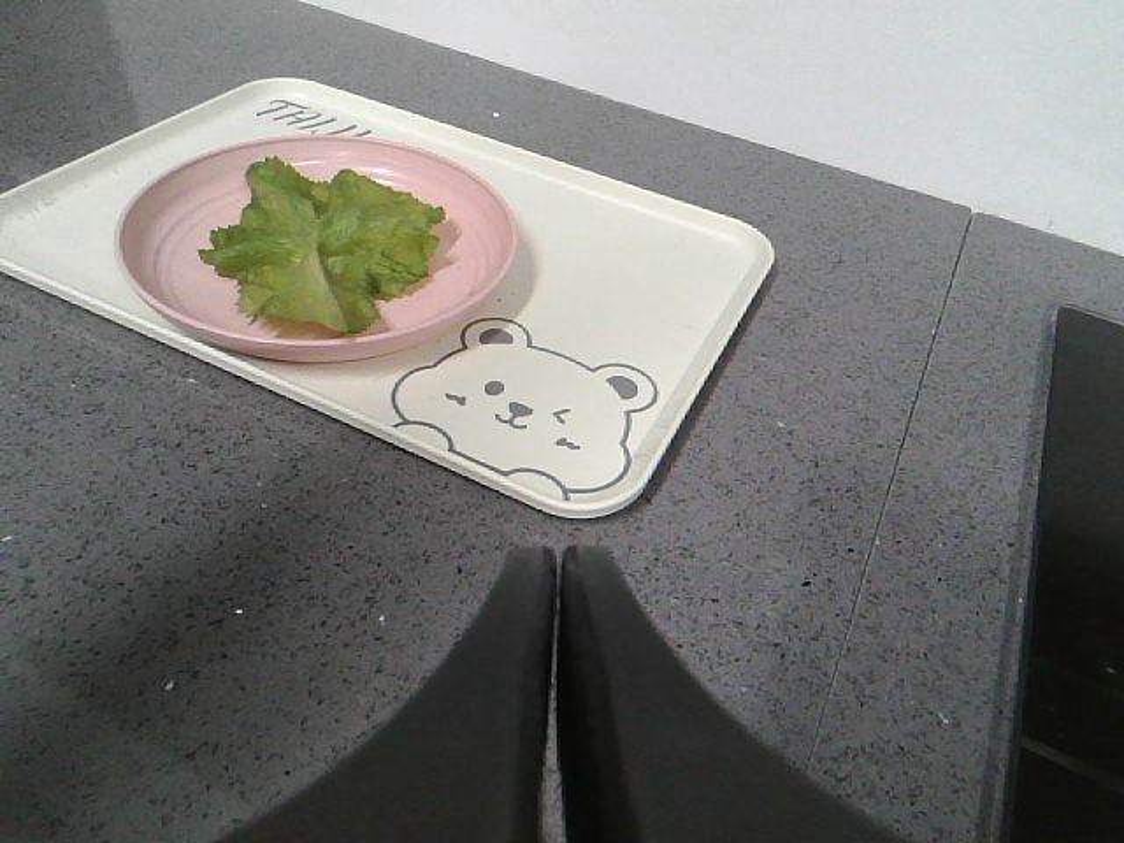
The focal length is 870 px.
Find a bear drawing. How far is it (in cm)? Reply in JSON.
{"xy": [513, 404], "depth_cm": 41.1}
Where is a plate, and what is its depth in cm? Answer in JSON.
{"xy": [165, 227], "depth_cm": 46.4}
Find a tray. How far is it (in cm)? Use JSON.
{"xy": [552, 399], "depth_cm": 41.7}
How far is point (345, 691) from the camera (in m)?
0.296
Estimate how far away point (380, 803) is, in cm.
6.0
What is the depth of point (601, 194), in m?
0.570
